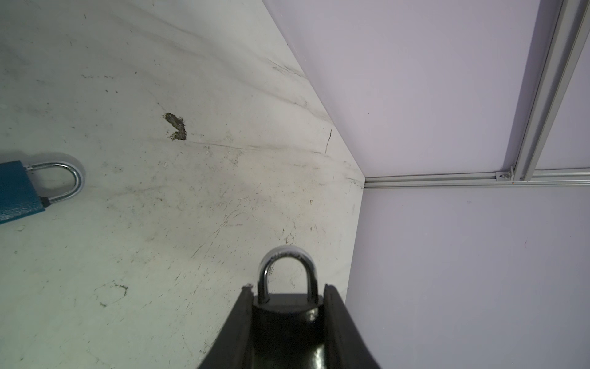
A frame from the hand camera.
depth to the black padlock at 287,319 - 8 cm
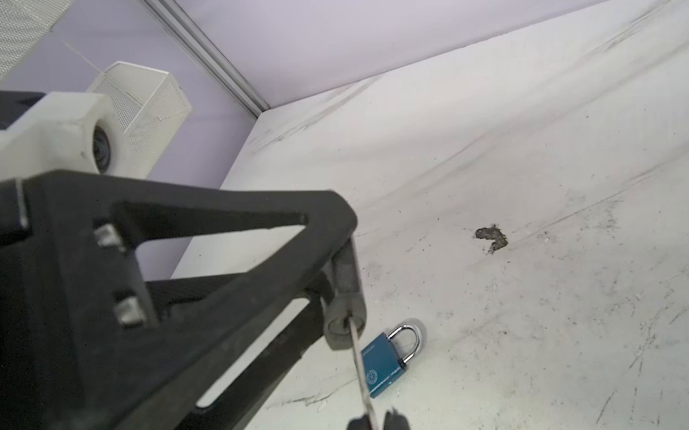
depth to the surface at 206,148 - 73 cm
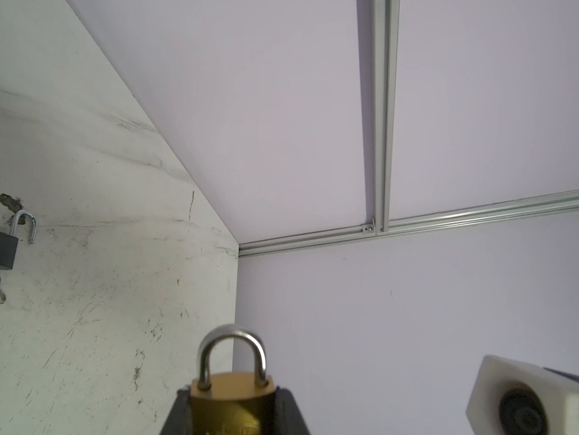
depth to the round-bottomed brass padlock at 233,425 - 8 cm
